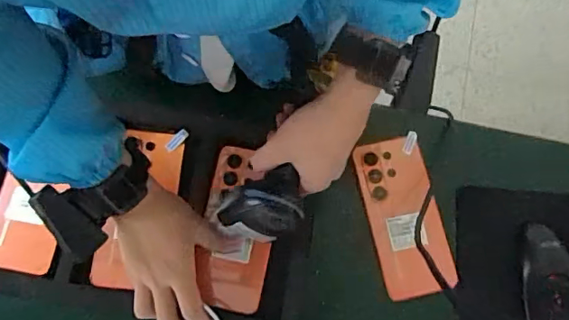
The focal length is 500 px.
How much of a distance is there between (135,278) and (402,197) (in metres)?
0.292

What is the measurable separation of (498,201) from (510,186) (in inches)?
0.93

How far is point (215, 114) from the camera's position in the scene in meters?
0.564

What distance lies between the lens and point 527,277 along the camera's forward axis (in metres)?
0.539

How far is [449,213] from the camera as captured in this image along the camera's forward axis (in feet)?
1.858

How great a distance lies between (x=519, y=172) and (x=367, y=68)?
277 millimetres

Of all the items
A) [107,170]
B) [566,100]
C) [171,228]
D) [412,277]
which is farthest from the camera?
[566,100]

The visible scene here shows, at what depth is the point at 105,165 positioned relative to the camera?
416 millimetres

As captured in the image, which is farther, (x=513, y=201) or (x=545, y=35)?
(x=545, y=35)

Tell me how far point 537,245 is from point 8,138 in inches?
20.24

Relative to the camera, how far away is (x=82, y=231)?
436 millimetres

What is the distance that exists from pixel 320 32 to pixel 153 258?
26.3 centimetres

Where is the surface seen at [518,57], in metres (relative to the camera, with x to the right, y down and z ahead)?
(0.634, -0.280, 1.344)

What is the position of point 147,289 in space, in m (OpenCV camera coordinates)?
(-0.129, 0.122, 0.484)

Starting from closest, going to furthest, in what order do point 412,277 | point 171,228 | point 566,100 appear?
1. point 171,228
2. point 412,277
3. point 566,100

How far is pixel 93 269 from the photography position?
1.735 feet

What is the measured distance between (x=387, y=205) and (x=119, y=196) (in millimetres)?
285

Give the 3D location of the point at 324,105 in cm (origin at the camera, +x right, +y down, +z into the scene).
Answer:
(3.4, -4.6, 42.3)

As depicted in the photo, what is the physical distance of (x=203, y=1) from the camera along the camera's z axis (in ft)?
1.033

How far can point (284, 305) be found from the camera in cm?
52.4

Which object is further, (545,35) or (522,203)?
(545,35)

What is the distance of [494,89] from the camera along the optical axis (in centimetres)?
133.0

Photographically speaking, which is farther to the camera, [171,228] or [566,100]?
[566,100]
